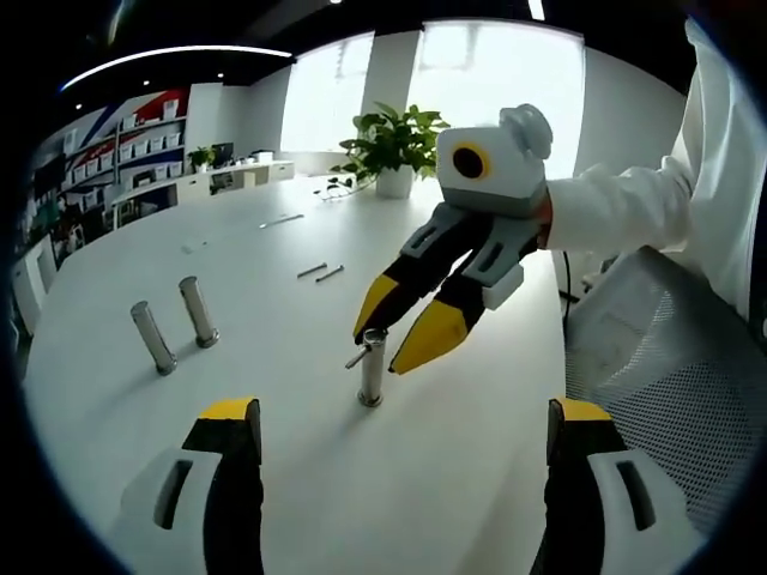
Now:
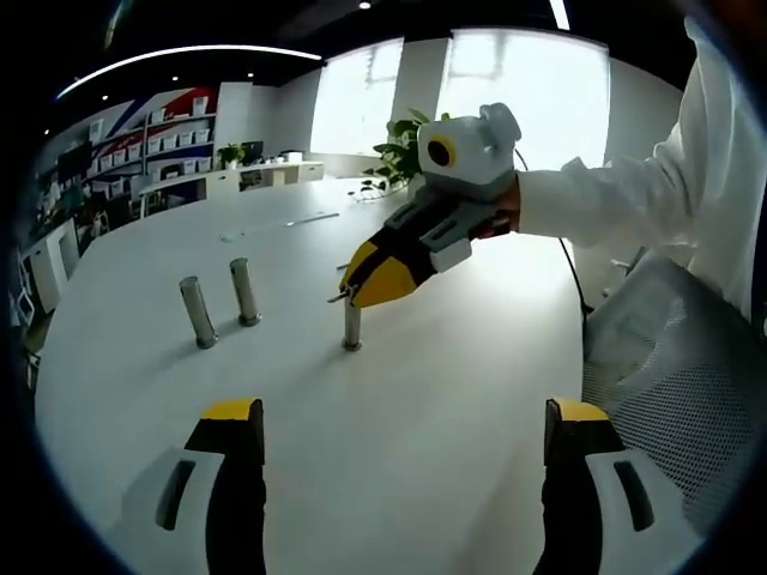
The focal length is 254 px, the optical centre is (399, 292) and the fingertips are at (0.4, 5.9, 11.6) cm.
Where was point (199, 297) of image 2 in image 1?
[151, 323]
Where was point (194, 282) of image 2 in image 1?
[145, 307]
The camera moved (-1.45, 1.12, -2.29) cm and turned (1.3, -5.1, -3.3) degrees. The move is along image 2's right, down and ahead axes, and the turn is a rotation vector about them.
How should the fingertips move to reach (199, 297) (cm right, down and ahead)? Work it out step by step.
In image 1: (151, 323)
Lens distortion: too large to triangulate
Depth ~ 16.5 cm
Right of the camera ~ -16.9 cm
Down from the camera ~ 0.4 cm
From the fingertips = (right, down, depth) - fingertips = (-16.9, 0.4, 16.5) - (0.4, 5.9, 11.6) = (-17.3, -5.5, 4.9) cm
Between the fingers? no
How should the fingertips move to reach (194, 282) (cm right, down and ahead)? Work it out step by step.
In image 1: (145, 307)
Lens distortion: too large to triangulate
Depth ~ 16.0 cm
Right of the camera ~ -17.0 cm
Down from the camera ~ -0.8 cm
From the fingertips = (right, down, depth) - fingertips = (-17.0, -0.8, 16.0) - (0.4, 5.9, 11.6) = (-17.4, -6.7, 4.4) cm
Between the fingers? no
